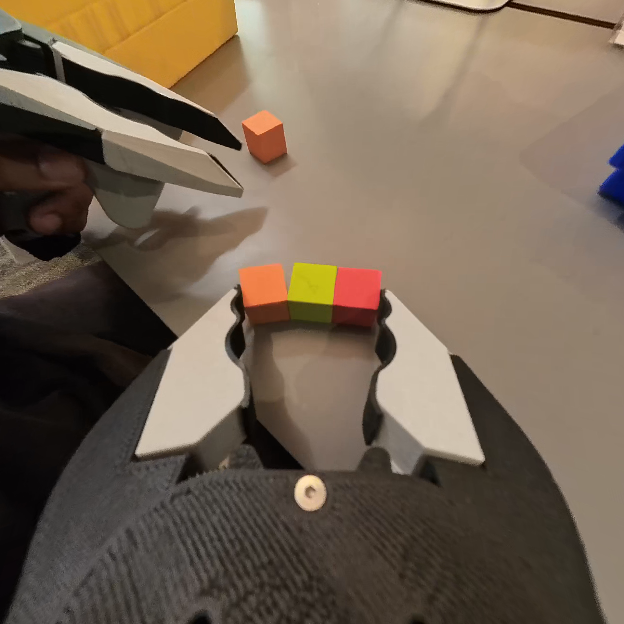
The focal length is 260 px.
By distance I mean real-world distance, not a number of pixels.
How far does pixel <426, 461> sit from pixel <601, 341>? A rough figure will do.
Somewhere around 0.17 meters.
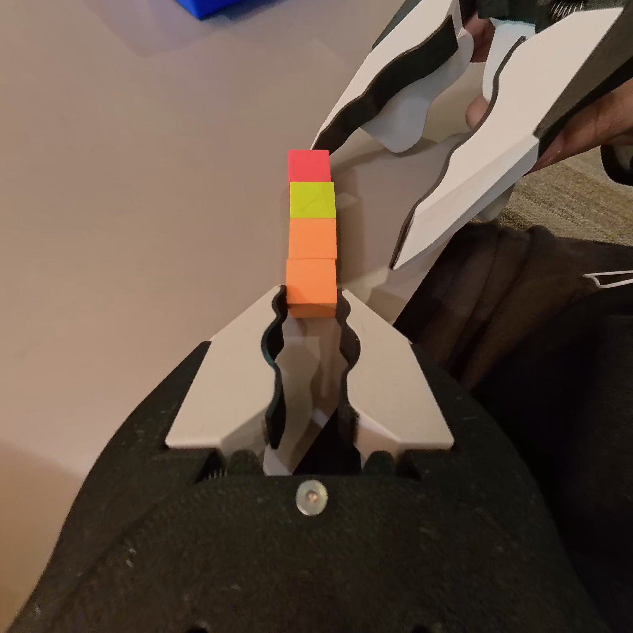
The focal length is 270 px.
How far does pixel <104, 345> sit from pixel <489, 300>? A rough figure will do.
Somewhere around 0.25 meters.
